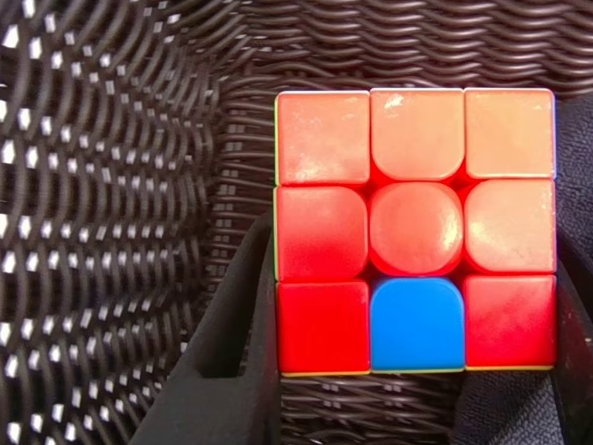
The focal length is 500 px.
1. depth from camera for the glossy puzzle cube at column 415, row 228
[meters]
~0.10 meters
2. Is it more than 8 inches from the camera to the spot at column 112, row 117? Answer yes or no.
no
